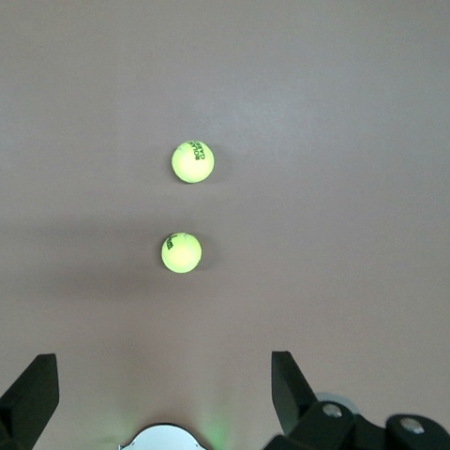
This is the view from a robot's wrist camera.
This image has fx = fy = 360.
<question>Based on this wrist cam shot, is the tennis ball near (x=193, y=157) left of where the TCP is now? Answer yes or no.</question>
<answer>no</answer>
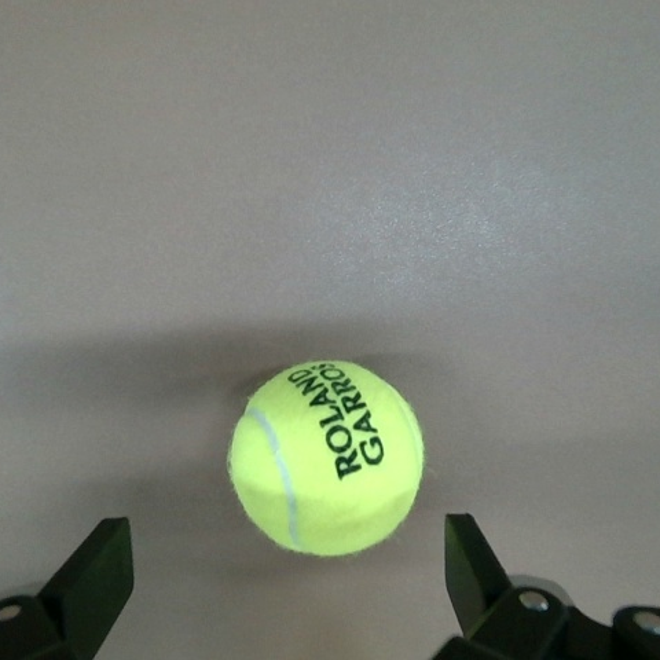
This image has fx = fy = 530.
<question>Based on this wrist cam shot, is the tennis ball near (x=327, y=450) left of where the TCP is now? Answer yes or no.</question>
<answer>no</answer>
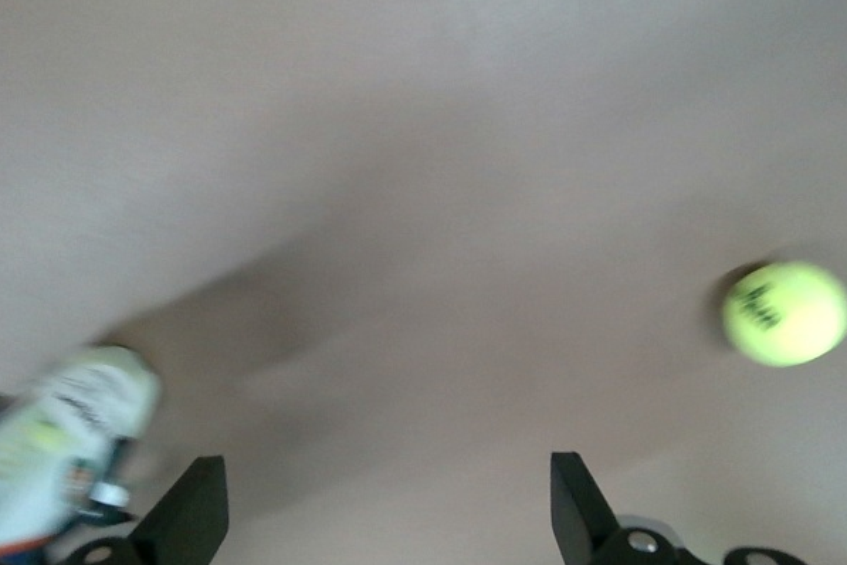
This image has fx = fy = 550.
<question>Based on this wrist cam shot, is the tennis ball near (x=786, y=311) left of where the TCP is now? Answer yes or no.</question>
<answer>no</answer>
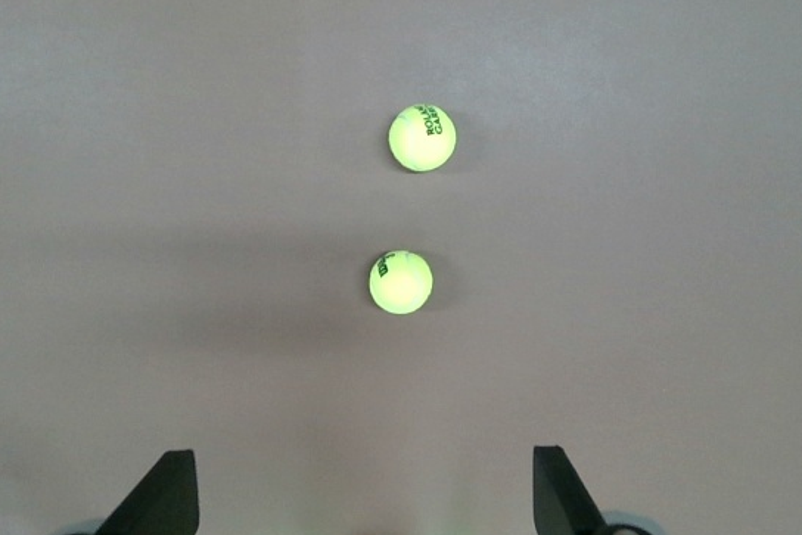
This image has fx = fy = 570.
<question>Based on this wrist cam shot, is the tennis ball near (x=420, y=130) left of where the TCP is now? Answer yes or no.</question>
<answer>no</answer>
